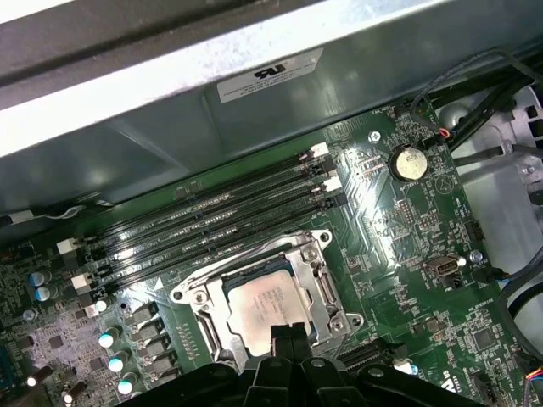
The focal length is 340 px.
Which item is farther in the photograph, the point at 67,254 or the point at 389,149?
the point at 389,149

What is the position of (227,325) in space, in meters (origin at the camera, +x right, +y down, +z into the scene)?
(-0.024, 0.069, 0.195)

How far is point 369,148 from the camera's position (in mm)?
209

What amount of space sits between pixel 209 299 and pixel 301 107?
4.79 inches

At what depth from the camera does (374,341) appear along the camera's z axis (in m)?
0.207

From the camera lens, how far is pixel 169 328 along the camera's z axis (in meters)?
0.198

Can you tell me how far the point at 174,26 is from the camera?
0.173ft

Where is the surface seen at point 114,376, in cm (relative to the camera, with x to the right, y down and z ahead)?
(-9.1, 10.0, 19.5)

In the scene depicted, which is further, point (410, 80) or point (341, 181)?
point (341, 181)

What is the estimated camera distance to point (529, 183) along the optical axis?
0.231 metres

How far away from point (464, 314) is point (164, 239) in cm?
19.4

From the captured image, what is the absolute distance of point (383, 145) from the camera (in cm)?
21.0

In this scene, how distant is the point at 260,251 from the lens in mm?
200

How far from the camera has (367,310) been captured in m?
0.208

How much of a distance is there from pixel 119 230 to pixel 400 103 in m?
0.187

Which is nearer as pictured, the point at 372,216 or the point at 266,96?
the point at 266,96

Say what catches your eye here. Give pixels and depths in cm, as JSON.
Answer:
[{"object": "cpu", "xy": [265, 306], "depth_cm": 19.5}]

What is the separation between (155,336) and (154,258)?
4.5 cm
